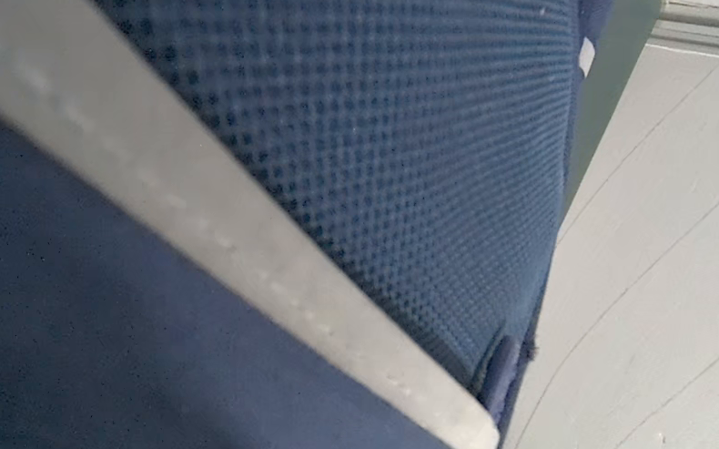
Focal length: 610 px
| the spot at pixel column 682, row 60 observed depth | 73.7 cm |
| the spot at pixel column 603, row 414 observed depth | 63.7 cm |
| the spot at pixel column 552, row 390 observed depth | 66.4 cm |
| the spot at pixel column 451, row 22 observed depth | 7.9 cm |
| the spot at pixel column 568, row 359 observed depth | 66.9 cm |
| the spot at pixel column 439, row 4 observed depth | 7.5 cm |
